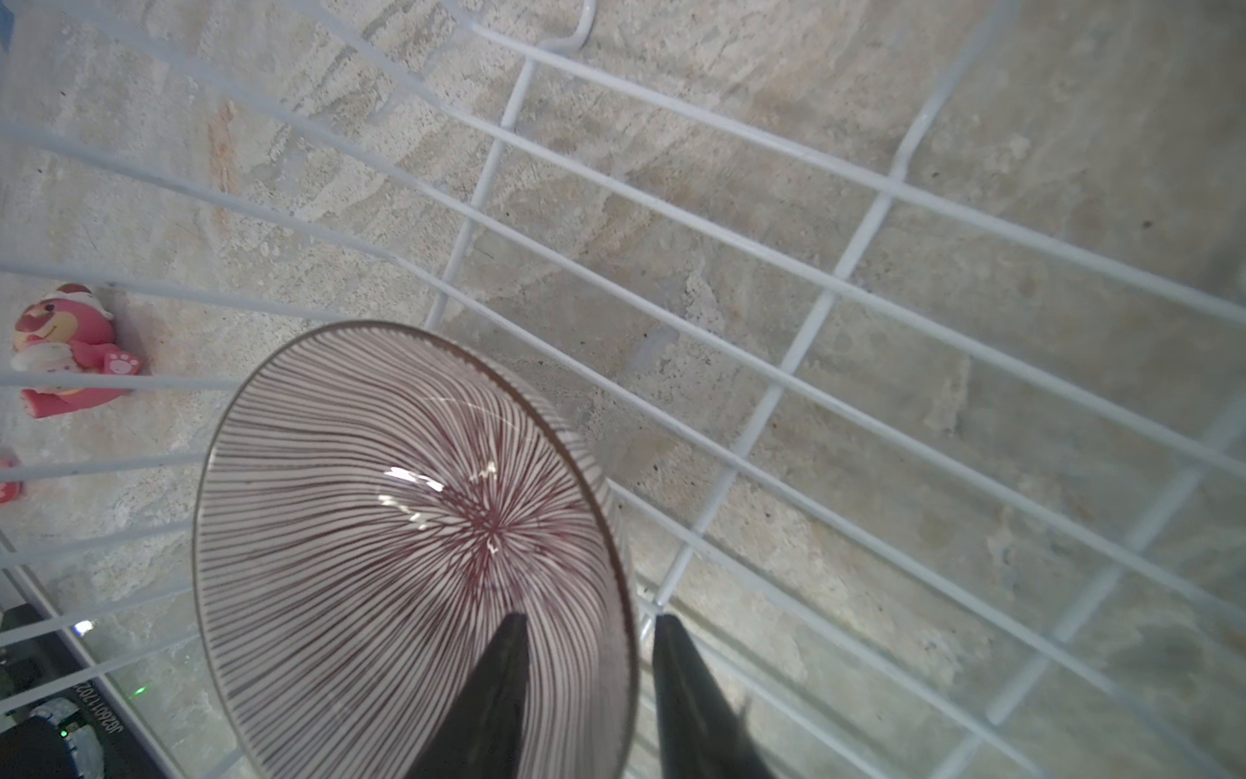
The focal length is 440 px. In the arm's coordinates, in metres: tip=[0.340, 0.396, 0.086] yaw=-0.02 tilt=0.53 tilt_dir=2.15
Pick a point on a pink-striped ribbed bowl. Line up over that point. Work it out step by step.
Pink-striped ribbed bowl: at (477, 531)
Going straight down, the gripper lands at: (643, 531)
Offset right in the picture ≈ -0.048 m
Offset up in the picture ≈ 0.005 m
Picture right, in the arm's axes = (cos(yaw), sin(yaw)) = (cos(-0.02), sin(-0.02)) = (1.000, -0.020)
Picture up, in the arm's axes = (-sin(yaw), cos(yaw)) = (0.020, 1.000)
Move = offset right × picture right + offset up × picture up = -0.048 × (1.000, -0.020) + 0.005 × (0.020, 1.000) = (-0.048, 0.006) m
Goal = tip + move = (0.340, 0.396) + (-0.048, 0.006) = (0.292, 0.402) m
Distance to move = √((-0.048)² + 0.006²) = 0.048 m
Lined up before moving (within 0.02 m)? 0.048 ≥ 0.02, so no
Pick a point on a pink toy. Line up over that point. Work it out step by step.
Pink toy: at (80, 347)
Going straight down, the gripper lands at: (643, 531)
Offset right in the picture ≈ -0.287 m
Offset up in the picture ≈ 0.066 m
Picture right, in the arm's axes = (cos(yaw), sin(yaw)) = (cos(-0.02), sin(-0.02)) = (1.000, -0.020)
Picture up, in the arm's axes = (-sin(yaw), cos(yaw)) = (0.020, 1.000)
Move = offset right × picture right + offset up × picture up = -0.287 × (1.000, -0.020) + 0.066 × (0.020, 1.000) = (-0.286, 0.072) m
Goal = tip + move = (0.340, 0.396) + (-0.286, 0.072) = (0.054, 0.468) m
Distance to move = √((-0.286)² + 0.072²) = 0.295 m
Lined up before moving (within 0.02 m)? 0.295 ≥ 0.02, so no
